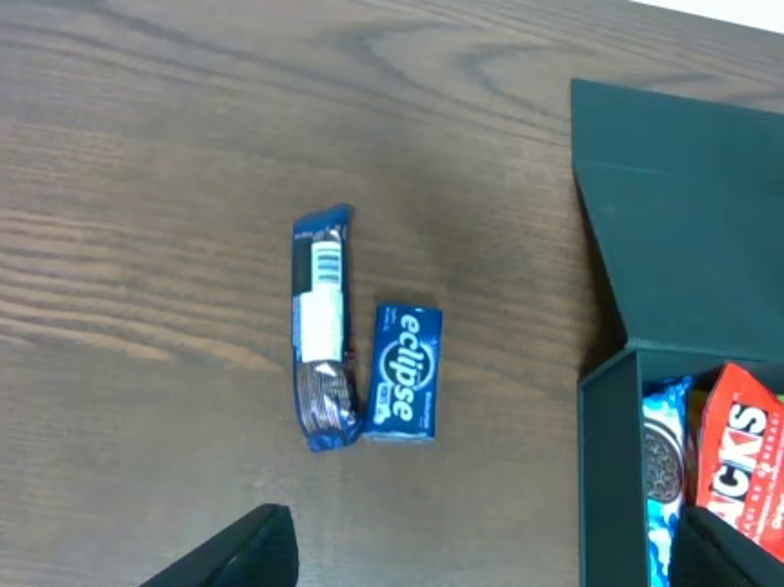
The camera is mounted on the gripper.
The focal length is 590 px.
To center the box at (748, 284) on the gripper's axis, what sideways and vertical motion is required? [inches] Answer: 6.4 inches right; 2.4 inches down
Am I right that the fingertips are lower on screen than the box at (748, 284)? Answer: yes
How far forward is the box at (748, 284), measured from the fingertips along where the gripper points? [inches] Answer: roughly 10.3 inches
